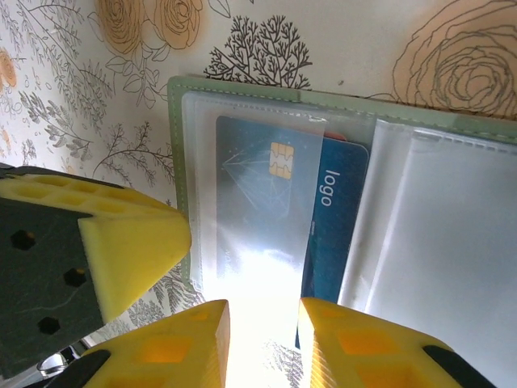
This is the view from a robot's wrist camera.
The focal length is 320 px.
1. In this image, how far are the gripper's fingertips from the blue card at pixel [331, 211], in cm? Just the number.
3.8
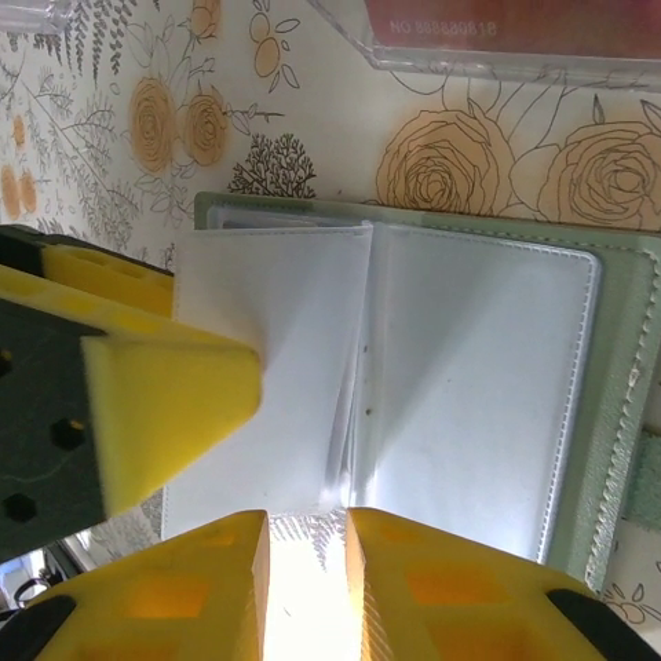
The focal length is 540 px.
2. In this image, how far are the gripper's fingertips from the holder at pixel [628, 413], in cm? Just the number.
7.5
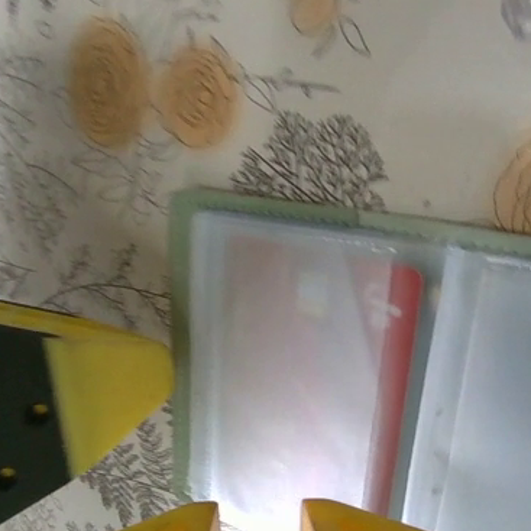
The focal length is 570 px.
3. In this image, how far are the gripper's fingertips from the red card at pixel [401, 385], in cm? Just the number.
5.2
